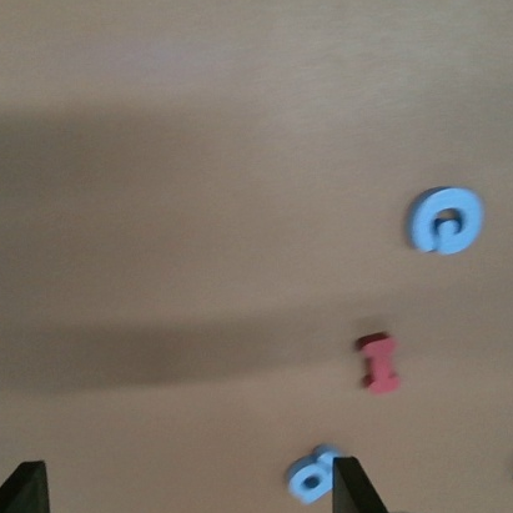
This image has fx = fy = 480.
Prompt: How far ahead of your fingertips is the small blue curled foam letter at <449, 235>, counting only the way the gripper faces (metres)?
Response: I'd say 0.075 m.

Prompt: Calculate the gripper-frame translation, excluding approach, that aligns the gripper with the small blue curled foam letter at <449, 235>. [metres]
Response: Shift it 0.120 m to the right and 0.078 m up.

